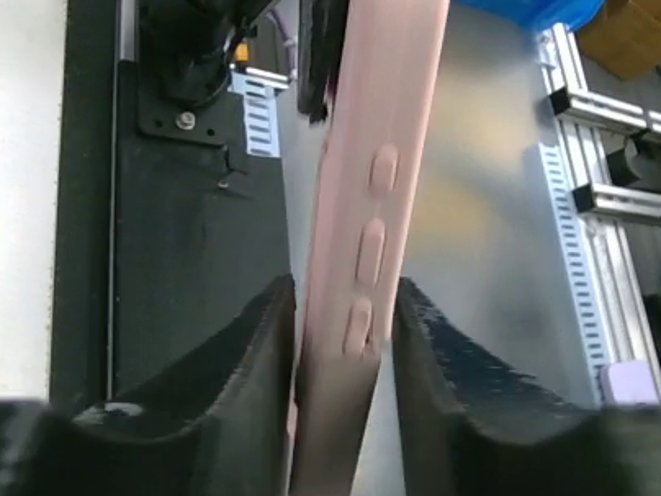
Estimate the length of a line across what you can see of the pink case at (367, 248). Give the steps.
Physical size ≈ 1.6 cm
Opposite edges: (311, 240), (403, 254)
Size in the image = √((403 − 311)² + (254 − 240)²) = 93 px
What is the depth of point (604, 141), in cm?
83.6
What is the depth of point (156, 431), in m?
0.065
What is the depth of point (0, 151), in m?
0.410
